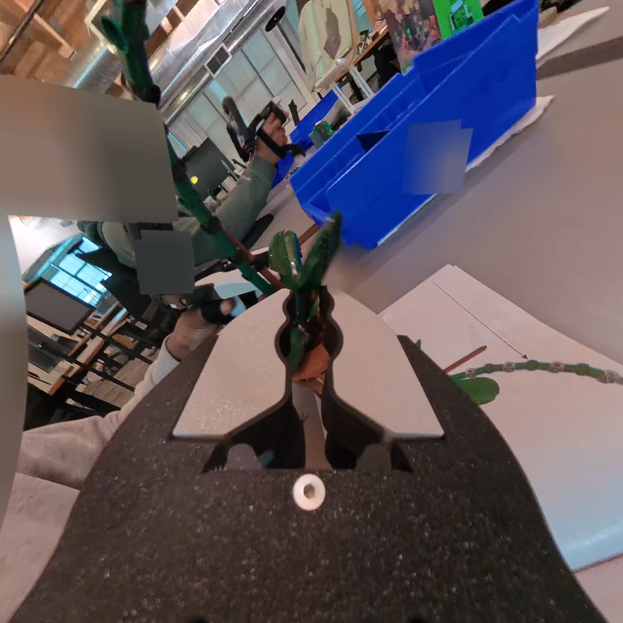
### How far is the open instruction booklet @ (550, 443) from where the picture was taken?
The camera is 0.126 metres from the open instruction booklet @ (550, 443).

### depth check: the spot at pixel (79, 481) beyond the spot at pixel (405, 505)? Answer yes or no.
yes

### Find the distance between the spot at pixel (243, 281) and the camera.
Estimated at 0.214 metres.

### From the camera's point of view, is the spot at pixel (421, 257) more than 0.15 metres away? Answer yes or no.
yes

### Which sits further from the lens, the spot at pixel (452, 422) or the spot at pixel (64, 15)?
The spot at pixel (64, 15), I'd say.

